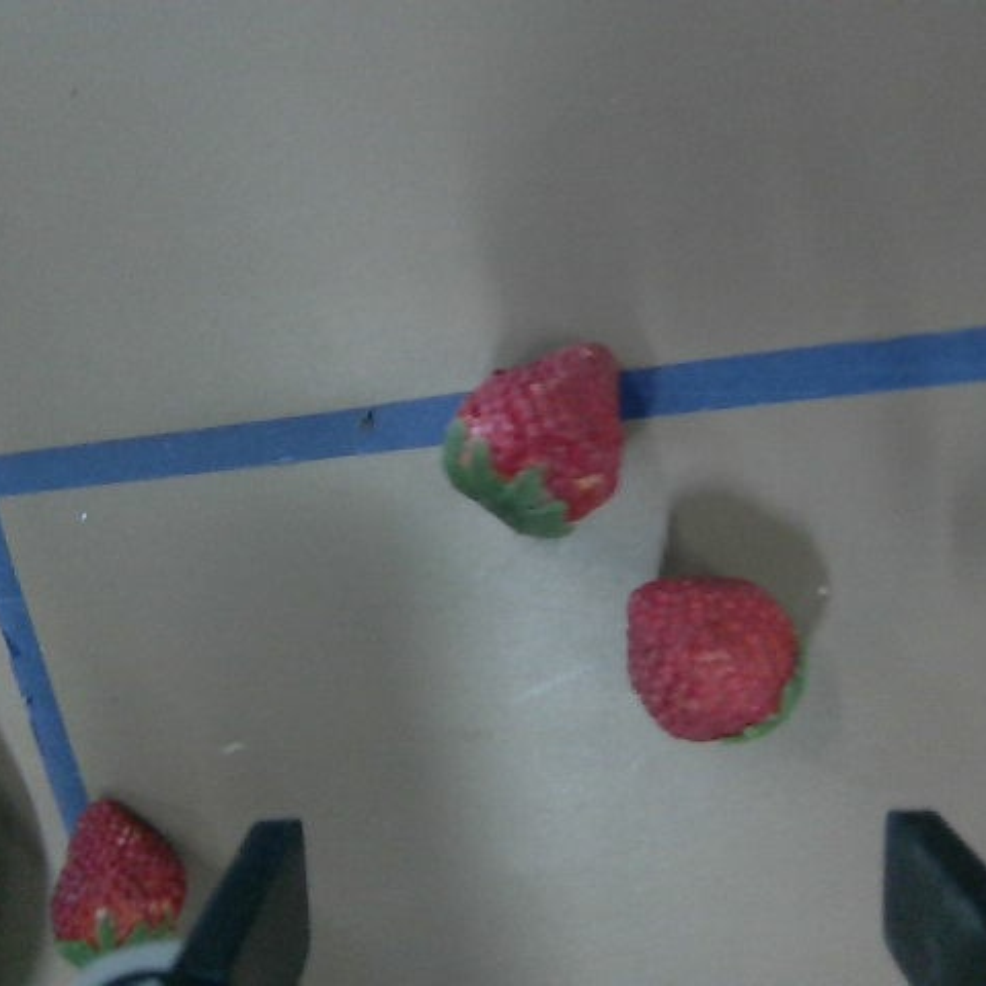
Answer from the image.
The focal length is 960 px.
the strawberry @ [535, 440] width, estimated: 32 millimeters.
the strawberry @ [535, 440] depth from viewpoint: 162 millimeters.
